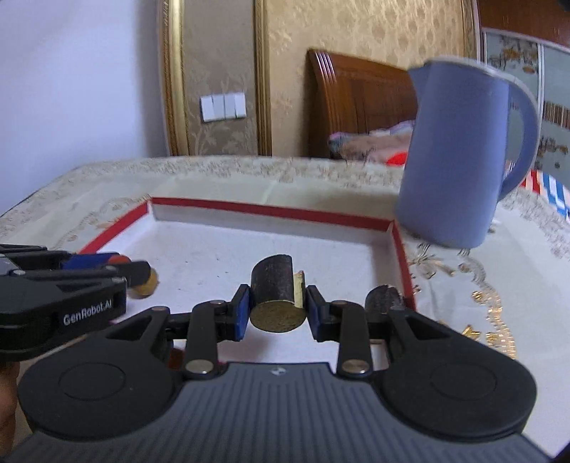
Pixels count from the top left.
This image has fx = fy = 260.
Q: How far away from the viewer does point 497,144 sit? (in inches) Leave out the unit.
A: 9.0
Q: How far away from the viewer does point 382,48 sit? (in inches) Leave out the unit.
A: 48.7
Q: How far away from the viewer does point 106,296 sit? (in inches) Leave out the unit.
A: 4.0
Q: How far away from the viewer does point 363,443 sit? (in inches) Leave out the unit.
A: 1.3
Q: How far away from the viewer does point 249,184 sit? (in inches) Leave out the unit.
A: 18.1
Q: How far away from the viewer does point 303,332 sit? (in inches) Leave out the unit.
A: 7.8
